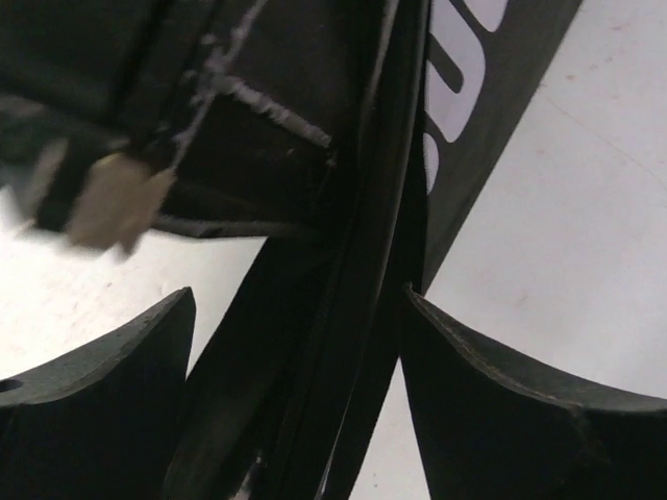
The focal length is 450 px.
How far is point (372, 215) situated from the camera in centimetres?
11.3

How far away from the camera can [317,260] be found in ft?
0.404

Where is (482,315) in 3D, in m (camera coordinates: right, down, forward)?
(0.089, 0.039, 0.277)

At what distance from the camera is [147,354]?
0.101 metres

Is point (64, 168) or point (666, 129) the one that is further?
point (666, 129)

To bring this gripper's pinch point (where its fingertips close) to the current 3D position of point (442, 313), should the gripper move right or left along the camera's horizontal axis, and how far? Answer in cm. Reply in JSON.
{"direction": "right", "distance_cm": 4.3}

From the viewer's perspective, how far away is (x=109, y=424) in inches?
3.18

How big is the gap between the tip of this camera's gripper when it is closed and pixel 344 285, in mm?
39

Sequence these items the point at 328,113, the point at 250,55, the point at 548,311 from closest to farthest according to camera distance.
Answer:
the point at 250,55 → the point at 328,113 → the point at 548,311

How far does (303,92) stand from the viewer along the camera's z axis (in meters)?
0.085

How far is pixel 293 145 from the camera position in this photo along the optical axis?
9.1 cm

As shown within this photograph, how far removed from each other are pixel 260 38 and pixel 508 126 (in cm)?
22.7

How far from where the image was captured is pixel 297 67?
0.265 feet

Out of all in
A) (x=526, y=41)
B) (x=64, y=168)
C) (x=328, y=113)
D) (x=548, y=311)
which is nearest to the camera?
(x=64, y=168)

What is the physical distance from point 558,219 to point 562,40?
0.342ft

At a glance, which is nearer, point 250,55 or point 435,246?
point 250,55

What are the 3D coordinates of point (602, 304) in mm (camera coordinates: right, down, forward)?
(169, 35, 295)

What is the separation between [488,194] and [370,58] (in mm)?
193

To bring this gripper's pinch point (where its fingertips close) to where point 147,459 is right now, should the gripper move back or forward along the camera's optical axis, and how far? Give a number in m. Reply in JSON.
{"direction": "back", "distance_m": 0.047}

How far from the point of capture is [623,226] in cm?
29.2

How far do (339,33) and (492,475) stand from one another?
8.6 cm

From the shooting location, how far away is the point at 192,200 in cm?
7.2

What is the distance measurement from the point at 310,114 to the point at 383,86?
0.079ft

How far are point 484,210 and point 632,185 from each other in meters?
0.100

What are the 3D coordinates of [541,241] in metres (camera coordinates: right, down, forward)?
(0.125, -0.005, 0.281)

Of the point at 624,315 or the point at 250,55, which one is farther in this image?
the point at 624,315

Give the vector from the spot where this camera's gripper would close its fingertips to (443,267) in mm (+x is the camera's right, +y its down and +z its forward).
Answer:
(77, -7, 120)
